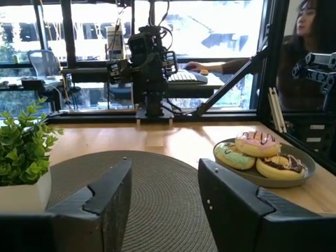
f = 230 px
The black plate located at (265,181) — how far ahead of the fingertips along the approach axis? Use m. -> 0.249
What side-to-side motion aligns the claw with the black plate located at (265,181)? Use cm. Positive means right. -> 20.0
